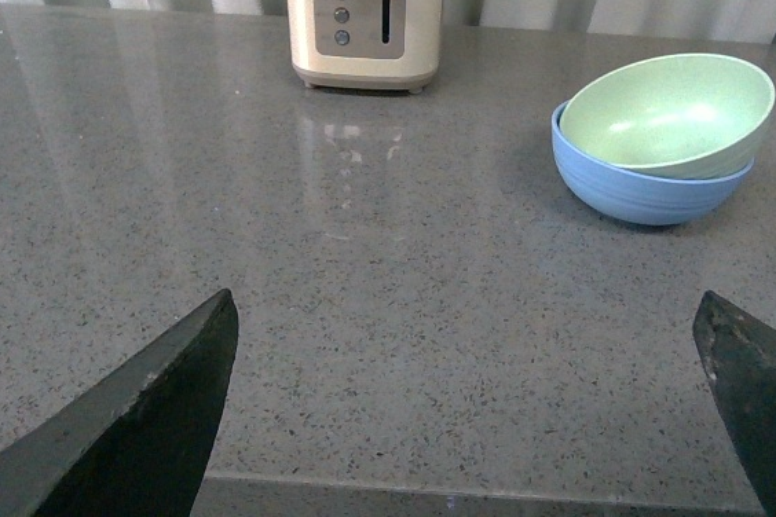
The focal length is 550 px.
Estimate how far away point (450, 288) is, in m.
0.325
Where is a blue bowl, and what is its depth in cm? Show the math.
Location: (625, 194)
Opposite edges: (553, 148), (722, 201)
Apparent span = √((722 − 553)² + (201 − 148)²) = 177 px
Real span ≈ 11.2 cm
Distance = focal length × real span / apparent span = 550 × 11.2 / 177 = 34.8 cm
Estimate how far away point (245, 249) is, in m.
0.348
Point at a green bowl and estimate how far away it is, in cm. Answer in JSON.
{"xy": [677, 114], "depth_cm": 42.2}
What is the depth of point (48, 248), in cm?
34.3
